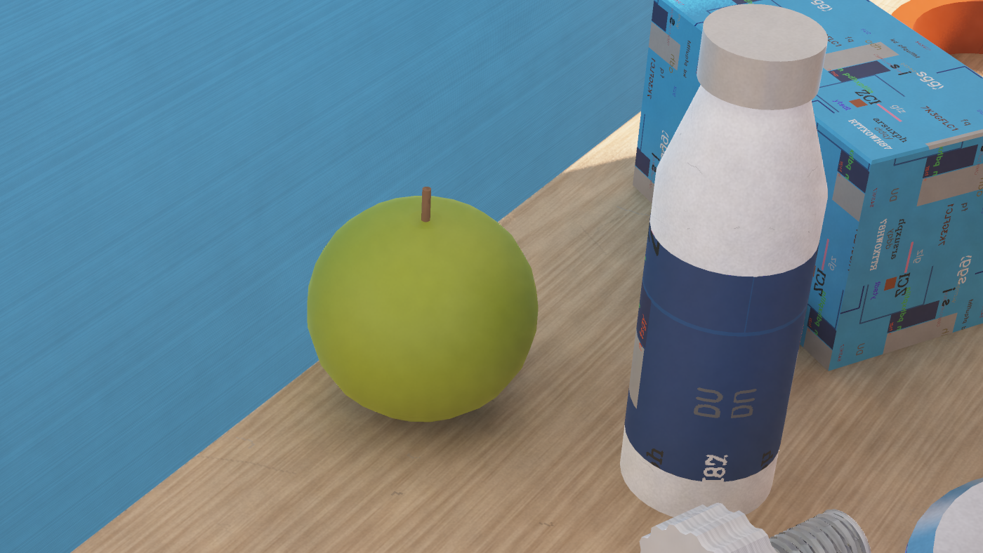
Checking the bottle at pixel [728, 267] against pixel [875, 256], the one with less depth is the bottle at pixel [728, 267].
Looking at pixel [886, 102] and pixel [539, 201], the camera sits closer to pixel [886, 102].
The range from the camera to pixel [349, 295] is 47.4 centimetres.
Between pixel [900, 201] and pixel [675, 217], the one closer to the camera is pixel [675, 217].
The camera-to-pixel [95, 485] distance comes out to 101.8 centimetres.
